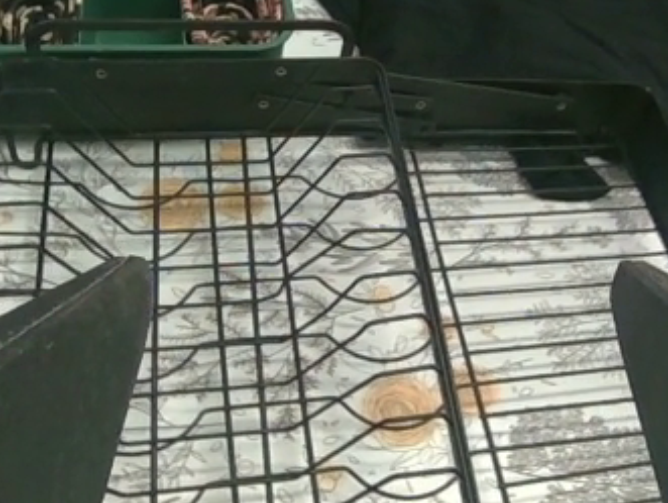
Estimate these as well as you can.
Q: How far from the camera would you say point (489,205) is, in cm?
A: 51.0
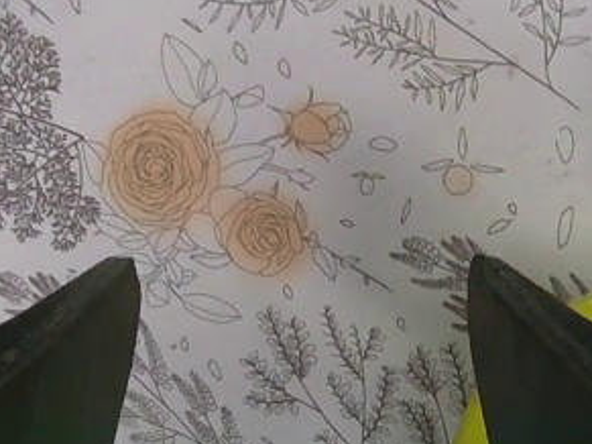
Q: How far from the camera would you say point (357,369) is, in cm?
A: 25.8
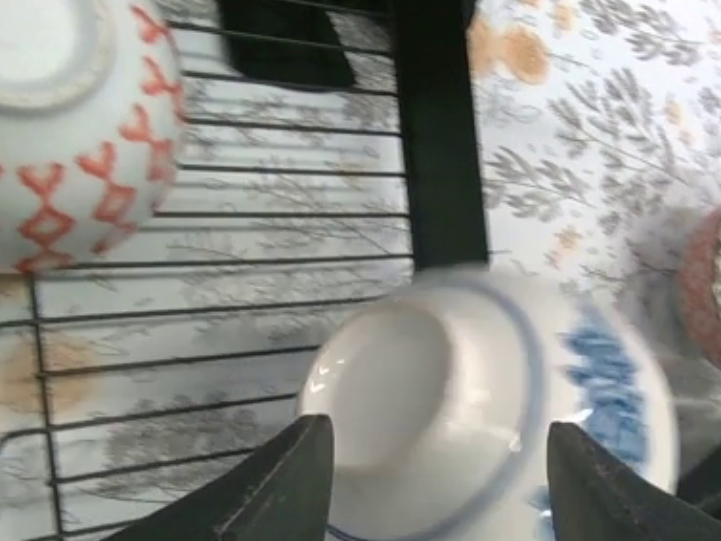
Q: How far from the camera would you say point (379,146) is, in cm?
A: 35.4
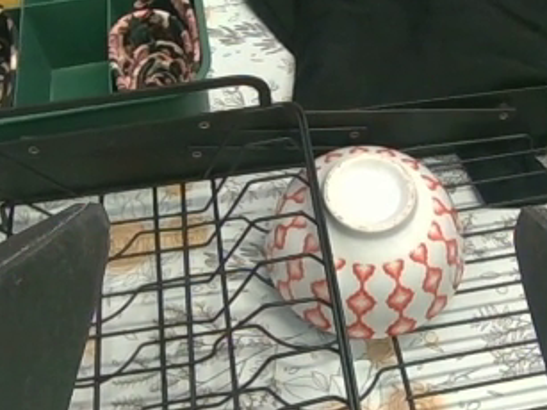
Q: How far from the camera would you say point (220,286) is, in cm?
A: 43.5
